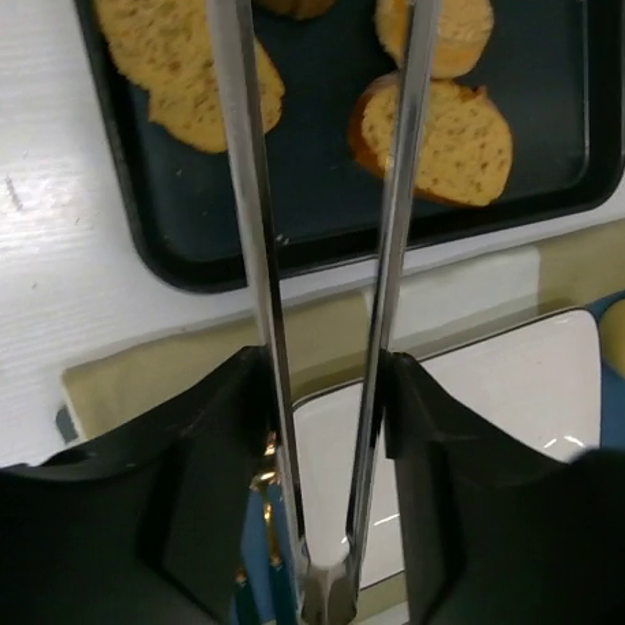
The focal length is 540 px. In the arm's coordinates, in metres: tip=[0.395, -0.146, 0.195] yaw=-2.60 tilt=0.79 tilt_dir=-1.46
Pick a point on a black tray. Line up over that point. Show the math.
Black tray: at (553, 66)
Where the gripper would land: (221, 283)
Gap right in the image ~ 0.235 m
Gap up in the image ~ 0.140 m
Image right, in the arm's axes = (cos(yaw), sin(yaw)) = (cos(-2.60), sin(-2.60)) = (-0.857, -0.516)
Image up, in the arm's axes = (-sin(yaw), cos(yaw)) = (0.516, -0.857)
Move = gap right * image right + gap up * image up = 0.235 * (-0.857, -0.516) + 0.140 * (0.516, -0.857) = (-0.129, -0.241) m
New position = tip + move = (0.395, -0.146) + (-0.129, -0.241) = (0.266, -0.387) m
Distance to move = sqrt((-0.129)**2 + (-0.241)**2) = 0.273 m
Lined up before the move (within 0.02 m)? 0.273 >= 0.02, so no
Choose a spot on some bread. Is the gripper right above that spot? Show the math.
Bread: at (464, 14)
Where the gripper would land: (221, 283)
Gap right in the image ~ 0.132 m
Gap up in the image ~ 0.148 m
Image right, in the arm's axes = (cos(yaw), sin(yaw)) = (cos(-2.60), sin(-2.60)) = (-0.857, -0.516)
Image up, in the arm's axes = (-sin(yaw), cos(yaw)) = (0.516, -0.857)
Move = gap right * image right + gap up * image up = 0.132 * (-0.857, -0.516) + 0.148 * (0.516, -0.857) = (-0.037, -0.195) m
New position = tip + move = (0.395, -0.146) + (-0.037, -0.195) = (0.358, -0.341) m
Distance to move = sqrt((-0.037)**2 + (-0.195)**2) = 0.198 m
Lined up (within 0.02 m)? 0.198 >= 0.02, so no
